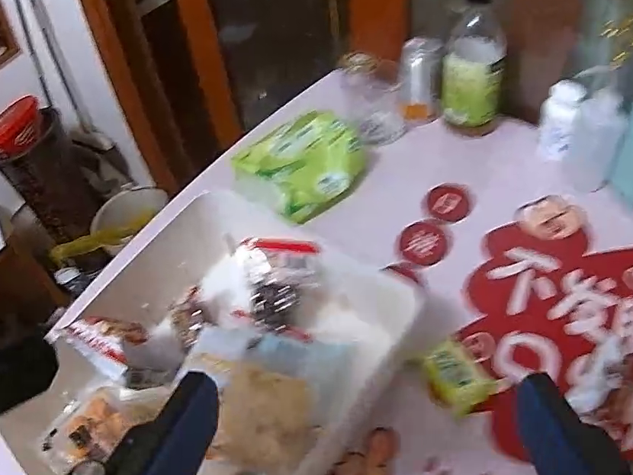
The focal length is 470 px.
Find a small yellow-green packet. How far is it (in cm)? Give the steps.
Location: (457, 373)
Opposite edges: (434, 400), (474, 358)
Apparent span = sqrt((474 - 434)^2 + (400 - 358)^2) = 58 px
Physical span: about 4.9 cm
Depth = focal length * physical span / apparent span = 470 * 4.9 / 58 = 39.7 cm
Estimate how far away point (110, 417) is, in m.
0.314
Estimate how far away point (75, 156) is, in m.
1.226
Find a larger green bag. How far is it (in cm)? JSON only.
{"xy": [305, 162], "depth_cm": 52.5}
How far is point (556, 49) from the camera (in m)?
0.553
